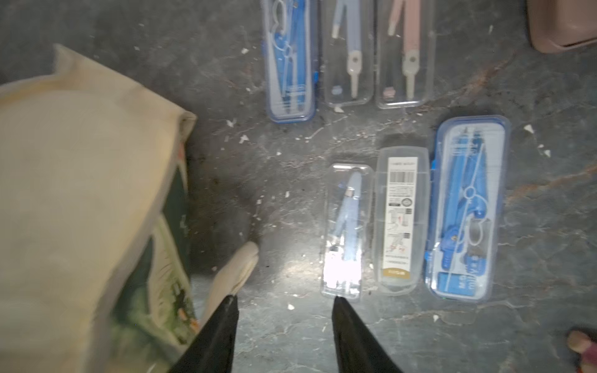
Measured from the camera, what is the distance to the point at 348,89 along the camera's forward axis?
209 millimetres

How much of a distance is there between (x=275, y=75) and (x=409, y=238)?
20.3 centimetres

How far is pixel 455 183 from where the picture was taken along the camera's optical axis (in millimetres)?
189

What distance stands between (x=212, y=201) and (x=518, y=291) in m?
0.333

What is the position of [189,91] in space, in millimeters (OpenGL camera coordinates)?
(-120, 108, -254)

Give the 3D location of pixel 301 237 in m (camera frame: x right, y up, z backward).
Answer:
(0.014, -0.055, -0.244)

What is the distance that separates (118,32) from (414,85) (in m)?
0.356

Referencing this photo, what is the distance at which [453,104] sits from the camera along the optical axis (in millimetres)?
190

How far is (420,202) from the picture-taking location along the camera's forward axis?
202 millimetres

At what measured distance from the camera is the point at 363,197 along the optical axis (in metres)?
0.220

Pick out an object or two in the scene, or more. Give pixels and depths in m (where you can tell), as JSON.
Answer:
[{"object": "blue case", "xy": [468, 207], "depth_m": 0.188}, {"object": "labelled case", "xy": [402, 219], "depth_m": 0.209}, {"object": "clear case", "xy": [347, 229]}]

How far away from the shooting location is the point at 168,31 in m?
0.250

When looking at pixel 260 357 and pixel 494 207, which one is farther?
pixel 260 357

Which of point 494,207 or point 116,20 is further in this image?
point 116,20

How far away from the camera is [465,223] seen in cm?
19.0

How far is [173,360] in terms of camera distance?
0.542ft

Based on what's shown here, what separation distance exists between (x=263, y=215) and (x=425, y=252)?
0.174 meters

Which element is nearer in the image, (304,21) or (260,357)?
(304,21)
